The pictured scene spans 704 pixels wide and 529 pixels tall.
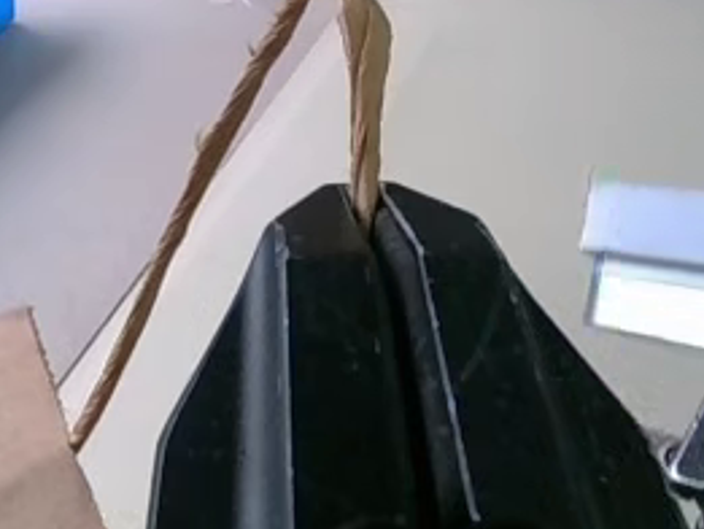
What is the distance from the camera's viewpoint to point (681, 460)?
19.9 cm

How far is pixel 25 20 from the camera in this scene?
0.615 m

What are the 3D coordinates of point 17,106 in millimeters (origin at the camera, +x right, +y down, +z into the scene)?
(-171, -80, 530)

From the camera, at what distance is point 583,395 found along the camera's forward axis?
7.0cm

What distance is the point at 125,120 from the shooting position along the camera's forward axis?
0.521 m

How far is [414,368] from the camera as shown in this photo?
72 mm

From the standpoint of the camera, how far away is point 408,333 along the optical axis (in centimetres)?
7.4

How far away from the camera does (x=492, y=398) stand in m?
0.068

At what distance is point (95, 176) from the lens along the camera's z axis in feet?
1.570

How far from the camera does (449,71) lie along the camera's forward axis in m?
0.570
